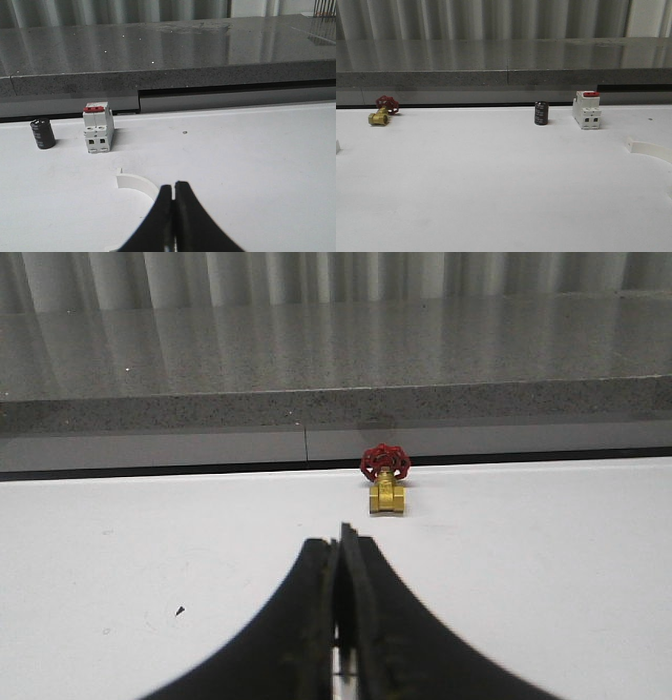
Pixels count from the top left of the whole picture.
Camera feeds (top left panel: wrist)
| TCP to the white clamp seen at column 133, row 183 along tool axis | 22.9 cm |
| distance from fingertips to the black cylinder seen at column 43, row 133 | 41.3 cm |
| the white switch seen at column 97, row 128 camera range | 44.7 cm |
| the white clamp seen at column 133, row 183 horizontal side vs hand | left |
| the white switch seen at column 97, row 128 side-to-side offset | left: 12.4 cm |
